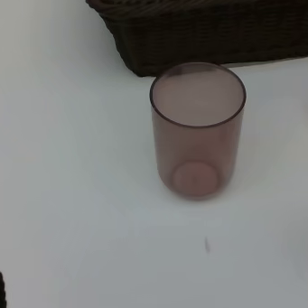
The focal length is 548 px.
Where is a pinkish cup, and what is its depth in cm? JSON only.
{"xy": [198, 129], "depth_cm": 37.6}
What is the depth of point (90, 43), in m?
0.594
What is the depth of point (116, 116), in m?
0.523
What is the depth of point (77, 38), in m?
0.600
